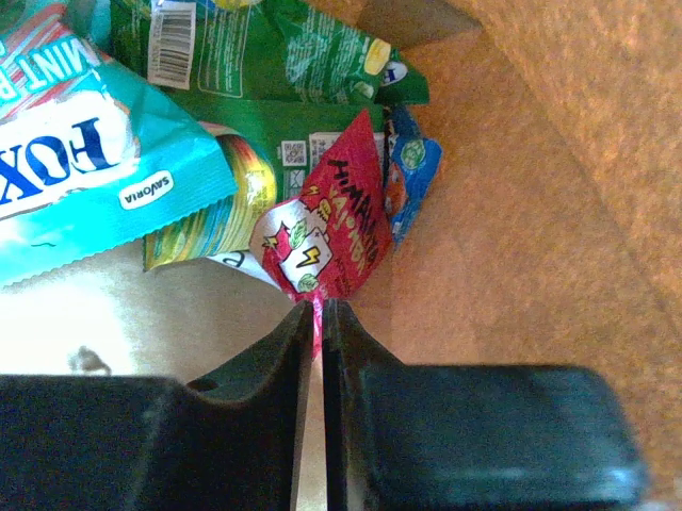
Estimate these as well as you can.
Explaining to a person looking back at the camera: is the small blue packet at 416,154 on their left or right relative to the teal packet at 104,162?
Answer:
Left
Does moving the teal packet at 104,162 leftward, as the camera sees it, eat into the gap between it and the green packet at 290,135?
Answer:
No
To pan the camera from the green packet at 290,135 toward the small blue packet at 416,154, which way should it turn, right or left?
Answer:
Right
